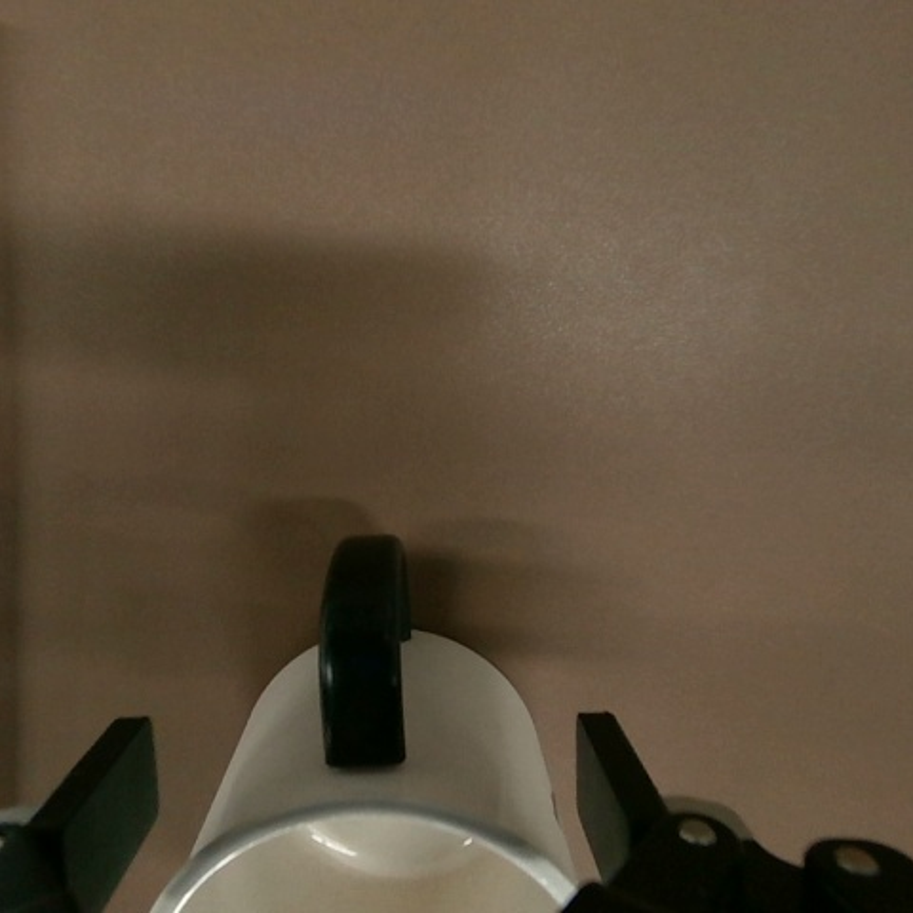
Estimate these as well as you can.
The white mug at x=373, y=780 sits 24mm from the gripper's fingertips.
